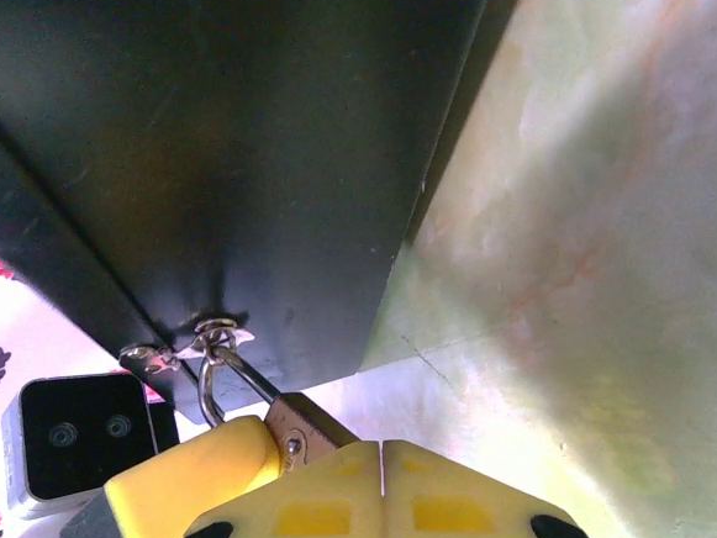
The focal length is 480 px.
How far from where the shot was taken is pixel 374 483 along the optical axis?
0.073 meters

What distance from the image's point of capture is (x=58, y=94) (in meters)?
0.061

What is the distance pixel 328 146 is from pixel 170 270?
42mm

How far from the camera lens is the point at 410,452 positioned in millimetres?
83

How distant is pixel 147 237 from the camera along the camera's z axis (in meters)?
0.088

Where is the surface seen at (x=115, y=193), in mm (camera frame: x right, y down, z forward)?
(-38, -12, 76)

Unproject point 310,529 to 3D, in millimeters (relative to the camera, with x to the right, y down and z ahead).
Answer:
(-7, 39, 71)

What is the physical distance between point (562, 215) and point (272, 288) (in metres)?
0.071

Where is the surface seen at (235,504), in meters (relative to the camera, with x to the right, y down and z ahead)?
(-0.018, 0.034, 0.068)

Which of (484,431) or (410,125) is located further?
(484,431)

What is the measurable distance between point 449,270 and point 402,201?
29mm

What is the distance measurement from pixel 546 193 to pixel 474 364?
5.7 cm

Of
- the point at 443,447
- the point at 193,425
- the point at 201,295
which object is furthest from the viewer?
the point at 193,425

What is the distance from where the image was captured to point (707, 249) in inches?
2.32

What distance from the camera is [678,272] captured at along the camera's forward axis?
64 mm

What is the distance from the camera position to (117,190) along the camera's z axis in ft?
0.250

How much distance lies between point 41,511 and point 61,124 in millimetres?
142

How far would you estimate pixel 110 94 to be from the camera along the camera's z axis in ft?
0.206

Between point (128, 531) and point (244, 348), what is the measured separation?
59mm

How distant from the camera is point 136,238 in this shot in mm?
87

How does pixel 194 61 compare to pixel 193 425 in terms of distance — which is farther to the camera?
pixel 193 425

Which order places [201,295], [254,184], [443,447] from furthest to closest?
[443,447]
[201,295]
[254,184]

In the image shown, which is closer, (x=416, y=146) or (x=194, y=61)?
(x=194, y=61)
